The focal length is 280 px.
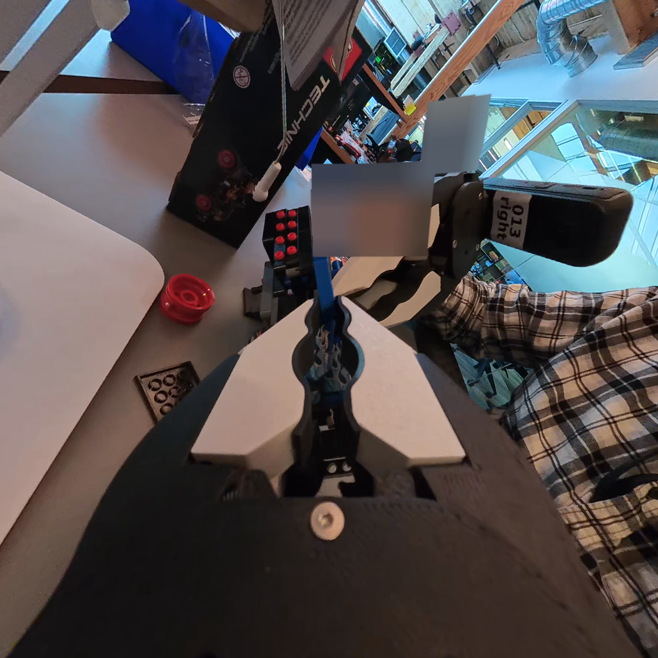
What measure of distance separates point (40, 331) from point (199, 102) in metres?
0.39

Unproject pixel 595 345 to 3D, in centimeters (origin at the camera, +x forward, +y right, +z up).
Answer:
(33.1, 31.9, -2.0)

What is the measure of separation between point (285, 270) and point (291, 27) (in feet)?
0.45

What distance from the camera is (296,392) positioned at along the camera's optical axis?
0.08m

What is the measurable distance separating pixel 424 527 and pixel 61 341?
0.18 metres

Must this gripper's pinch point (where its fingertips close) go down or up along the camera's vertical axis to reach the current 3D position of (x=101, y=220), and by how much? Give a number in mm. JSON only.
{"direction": "up", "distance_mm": 62}

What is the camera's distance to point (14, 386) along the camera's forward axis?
11.9 cm

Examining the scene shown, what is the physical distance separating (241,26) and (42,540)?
227mm

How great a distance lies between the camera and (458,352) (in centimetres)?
306.6

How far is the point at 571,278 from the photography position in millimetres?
2908

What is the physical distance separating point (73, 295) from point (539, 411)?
45.8cm

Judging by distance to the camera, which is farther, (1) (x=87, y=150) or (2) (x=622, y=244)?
(2) (x=622, y=244)

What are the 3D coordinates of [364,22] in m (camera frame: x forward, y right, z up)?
(4.648, 0.591, 5.161)

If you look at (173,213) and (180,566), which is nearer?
(180,566)

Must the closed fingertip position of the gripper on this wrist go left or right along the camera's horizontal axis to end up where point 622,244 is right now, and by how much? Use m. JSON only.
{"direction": "right", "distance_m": 2.816}

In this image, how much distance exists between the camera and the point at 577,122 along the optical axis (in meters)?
3.26

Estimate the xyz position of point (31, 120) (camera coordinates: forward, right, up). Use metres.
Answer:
(0.204, -0.220, 0.154)

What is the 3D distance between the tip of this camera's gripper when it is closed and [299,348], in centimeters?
5.9

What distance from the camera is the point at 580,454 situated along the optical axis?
28.7cm

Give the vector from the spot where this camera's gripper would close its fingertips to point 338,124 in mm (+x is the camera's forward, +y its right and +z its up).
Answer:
(1280, 49, 1043)

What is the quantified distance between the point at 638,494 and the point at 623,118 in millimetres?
4861

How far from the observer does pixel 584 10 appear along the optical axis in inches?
122.50

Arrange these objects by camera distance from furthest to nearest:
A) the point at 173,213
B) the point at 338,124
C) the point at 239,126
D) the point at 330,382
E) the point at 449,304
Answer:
the point at 338,124, the point at 449,304, the point at 173,213, the point at 239,126, the point at 330,382

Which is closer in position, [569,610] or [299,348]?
[569,610]

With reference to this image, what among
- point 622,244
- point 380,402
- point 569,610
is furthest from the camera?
point 622,244

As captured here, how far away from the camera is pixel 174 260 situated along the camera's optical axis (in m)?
0.22

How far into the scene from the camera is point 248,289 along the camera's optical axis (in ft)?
0.84
